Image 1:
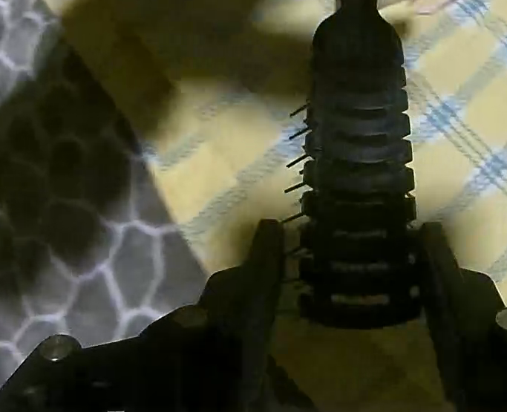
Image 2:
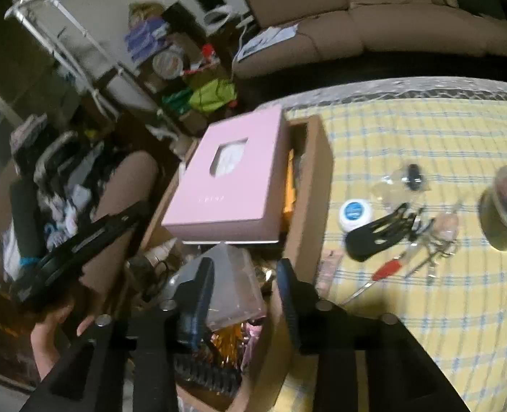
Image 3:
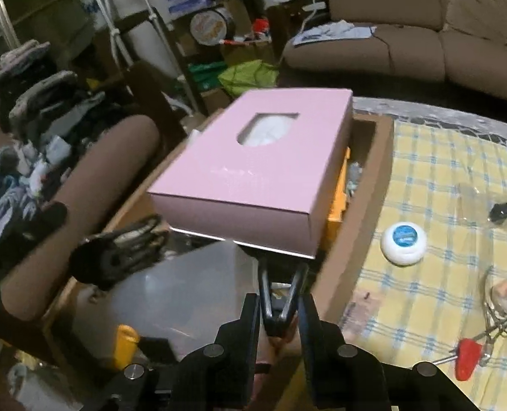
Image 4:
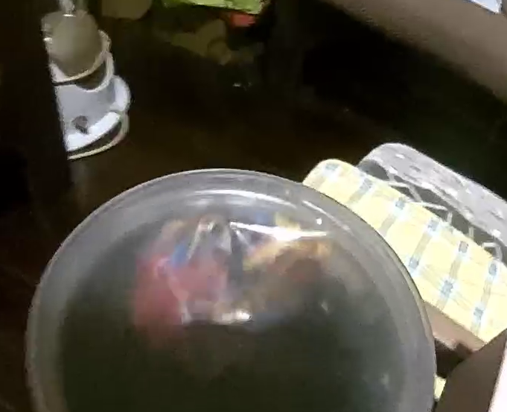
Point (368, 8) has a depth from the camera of 73.7 cm.
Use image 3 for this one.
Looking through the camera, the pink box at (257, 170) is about 16.0 cm away.
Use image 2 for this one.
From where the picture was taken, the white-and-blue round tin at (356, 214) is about 25.5 cm away.
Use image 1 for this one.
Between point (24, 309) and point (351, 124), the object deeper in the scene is point (24, 309).
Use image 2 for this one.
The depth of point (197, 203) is 21.3 cm.
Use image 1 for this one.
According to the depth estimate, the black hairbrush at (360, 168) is 11.8 cm from the camera.
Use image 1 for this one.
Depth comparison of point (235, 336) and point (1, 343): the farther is point (1, 343).
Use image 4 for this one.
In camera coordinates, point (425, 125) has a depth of 84.2 cm.
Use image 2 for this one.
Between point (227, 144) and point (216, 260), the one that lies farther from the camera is point (227, 144).
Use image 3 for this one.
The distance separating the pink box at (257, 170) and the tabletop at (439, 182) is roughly 24.8 cm.
